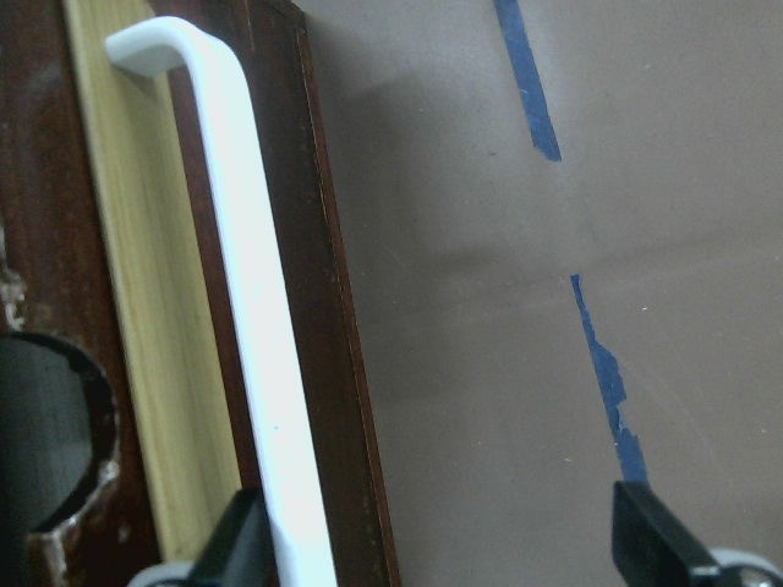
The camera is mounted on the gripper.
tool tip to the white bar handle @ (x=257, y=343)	7.2 centimeters
